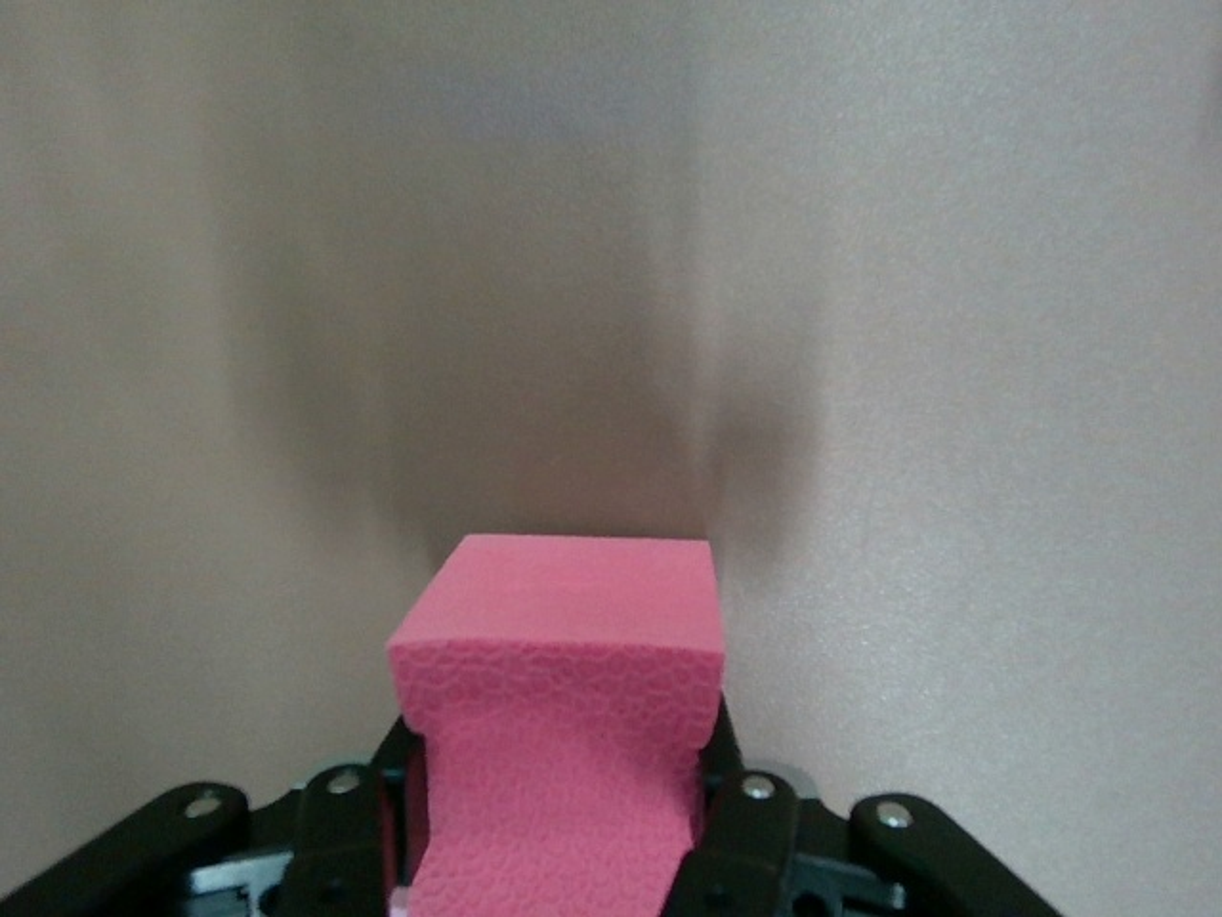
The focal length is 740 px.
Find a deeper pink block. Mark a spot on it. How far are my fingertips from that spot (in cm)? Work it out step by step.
Where the fingertips would meet: pixel (570, 746), depth ≈ 16.4 cm
Deeper pink block: pixel (558, 663), depth ≈ 12.3 cm
Ahead = object depth − fingertip depth = 12.3 − 16.4 = -4.1 cm
Right of the fingertips ≈ 0.1 cm
Down from the fingertips ≈ -2.9 cm
Total distance = √(ahead² + right² + down²) = √((-4.1)² + 0.1² + (-2.9)²) = 5.0 cm
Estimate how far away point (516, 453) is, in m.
0.184
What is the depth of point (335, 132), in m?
0.175
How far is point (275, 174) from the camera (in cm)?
17.9
